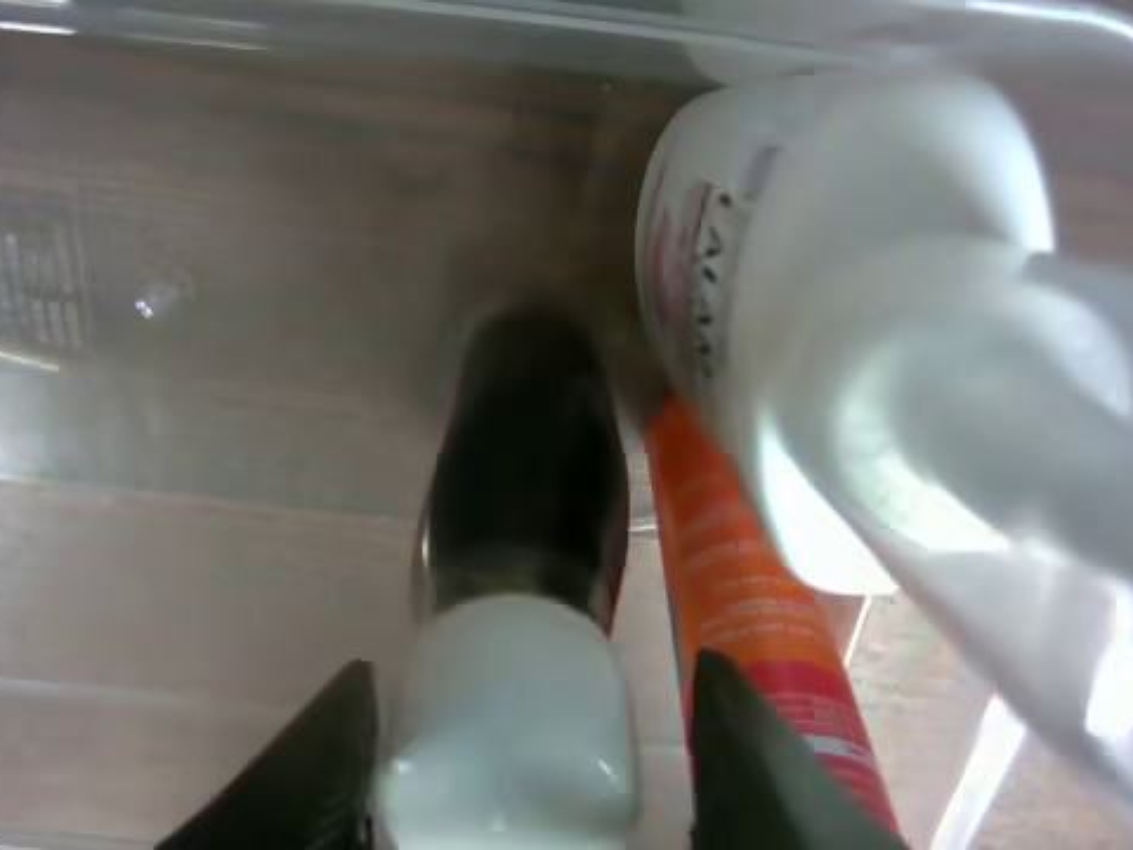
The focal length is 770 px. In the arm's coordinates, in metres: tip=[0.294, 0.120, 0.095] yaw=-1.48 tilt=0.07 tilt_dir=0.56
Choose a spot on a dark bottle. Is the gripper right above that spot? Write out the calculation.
Dark bottle: at (518, 482)
Where the gripper would land: (503, 703)
Offset right in the picture ≈ 0.000 m
Offset up in the picture ≈ 0.016 m
Picture right, in the arm's axes = (cos(yaw), sin(yaw)) = (cos(-1.48), sin(-1.48)) = (0.091, -0.996)
Picture up, in the arm's axes = (-sin(yaw), cos(yaw)) = (0.996, 0.091)
Move = offset right × picture right + offset up × picture up = 0.000 × (0.091, -0.996) + 0.016 × (0.996, 0.091) = (0.016, 0.001) m
Goal = tip + move = (0.294, 0.120) + (0.016, 0.001) = (0.310, 0.121) m
Distance to move = √(0.016² + 0.001²) = 0.016 m
Lined up (within 0.02 m)? 0.016 < 0.02, so yes
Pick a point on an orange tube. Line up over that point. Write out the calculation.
Orange tube: at (749, 589)
Where the gripper would land: (503, 703)
Offset right in the picture ≈ 0.040 m
Offset up in the picture ≈ -0.008 m (as if seen from straight overhead; perspective puts the point's pixel above the landing spot)
Picture right, in the arm's axes = (cos(yaw), sin(yaw)) = (cos(-1.48), sin(-1.48)) = (0.091, -0.996)
Picture up, in the arm's axes = (-sin(yaw), cos(yaw)) = (0.996, 0.091)
Move = offset right × picture right + offset up × picture up = 0.040 × (0.091, -0.996) + (-0.008) × (0.996, 0.091) = (-0.004, -0.041) m
Goal = tip + move = (0.294, 0.120) + (-0.004, -0.041) = (0.290, 0.079) m
Distance to move = √((-0.004)² + (-0.041)²) = 0.041 m
Lined up before moving (within 0.02 m)? 0.041 ≥ 0.02, so no
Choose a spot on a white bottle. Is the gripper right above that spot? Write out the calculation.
White bottle: at (822, 282)
Where the gripper would land: (503, 703)
Offset right in the picture ≈ 0.031 m
Offset up in the picture ≈ 0.052 m
Picture right, in the arm's axes = (cos(yaw), sin(yaw)) = (cos(-1.48), sin(-1.48)) = (0.091, -0.996)
Picture up, in the arm's axes = (-sin(yaw), cos(yaw)) = (0.996, 0.091)
Move = offset right × picture right + offset up × picture up = 0.031 × (0.091, -0.996) + 0.052 × (0.996, 0.091) = (0.055, -0.026) m
Goal = tip + move = (0.294, 0.120) + (0.055, -0.026) = (0.349, 0.094) m
Distance to move = √(0.055² + (-0.026)²) = 0.061 m
Lined up (within 0.02 m)? 0.061 ≥ 0.02, so no
